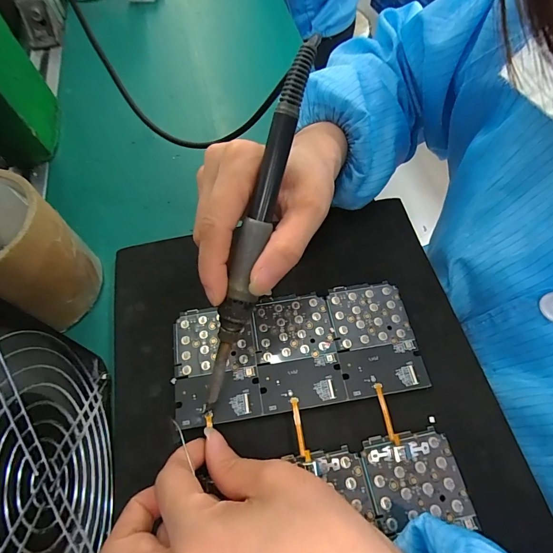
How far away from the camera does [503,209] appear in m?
0.215

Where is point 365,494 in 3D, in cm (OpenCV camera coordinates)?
(5.2, 12.6, 20.3)

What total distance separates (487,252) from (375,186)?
9.6 centimetres

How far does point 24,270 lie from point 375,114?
26.8 cm

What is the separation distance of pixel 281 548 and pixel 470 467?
0.451 feet

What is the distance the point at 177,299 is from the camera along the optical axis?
0.891ft

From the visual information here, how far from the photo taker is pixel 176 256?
0.290m

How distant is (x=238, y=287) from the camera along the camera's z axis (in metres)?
0.193

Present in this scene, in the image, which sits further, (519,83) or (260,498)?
(519,83)

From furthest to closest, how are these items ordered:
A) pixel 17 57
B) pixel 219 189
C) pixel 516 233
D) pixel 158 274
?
pixel 17 57, pixel 158 274, pixel 516 233, pixel 219 189

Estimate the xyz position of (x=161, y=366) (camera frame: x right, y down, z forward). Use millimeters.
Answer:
(-80, 63, 245)

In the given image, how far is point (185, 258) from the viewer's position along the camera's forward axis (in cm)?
28.8

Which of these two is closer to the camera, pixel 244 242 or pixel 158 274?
pixel 244 242

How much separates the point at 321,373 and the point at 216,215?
127 mm

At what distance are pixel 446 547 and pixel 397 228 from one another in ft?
0.715

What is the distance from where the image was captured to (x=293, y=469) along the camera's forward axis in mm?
173

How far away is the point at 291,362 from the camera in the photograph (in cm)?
24.0

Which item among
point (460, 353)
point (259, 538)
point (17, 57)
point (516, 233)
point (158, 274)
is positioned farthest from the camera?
point (17, 57)

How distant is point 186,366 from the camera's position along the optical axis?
24.0 cm

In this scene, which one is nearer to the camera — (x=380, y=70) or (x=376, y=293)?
(x=376, y=293)

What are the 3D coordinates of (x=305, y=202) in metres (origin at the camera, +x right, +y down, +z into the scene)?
(0.016, -0.040, 0.192)

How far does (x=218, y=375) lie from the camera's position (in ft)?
0.699

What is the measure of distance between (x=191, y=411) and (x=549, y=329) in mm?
219
